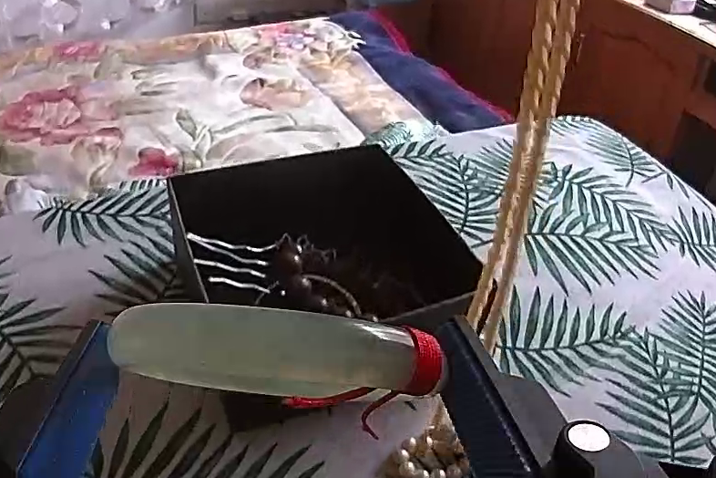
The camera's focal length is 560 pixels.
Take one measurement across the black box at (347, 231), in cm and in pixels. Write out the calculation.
Physical size ≈ 15.7 cm
Endpoints: (170, 209), (468, 247)
Size in pixels = sqrt((468 - 170)^2 + (247 - 209)^2) = 300 px
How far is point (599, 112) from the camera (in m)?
1.36
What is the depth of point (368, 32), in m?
1.48
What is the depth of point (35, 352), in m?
0.26
